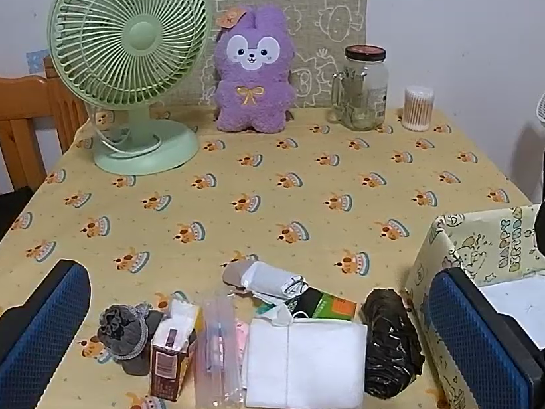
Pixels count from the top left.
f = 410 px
Which side of the purple plush rabbit, right or left from the camera's view, can a gripper come in from sideways with no risk of bumping the green desk fan?
a: right b: left
-> a
Is the green desk fan farther from the left or right edge of the photo?
a: right b: left
-> a
Using a heat-style depth colormap where near is light and far is dark, would the green desk fan or the purple plush rabbit be the lighter patch? Choose the purple plush rabbit or the green desk fan.
a: the green desk fan b: the purple plush rabbit
-> a
From a fixed spot the same distance from both, which of the white cloth at (x=306, y=364) or the purple plush rabbit would need more zoom to fill the frame?
a: the purple plush rabbit b: the white cloth
-> b
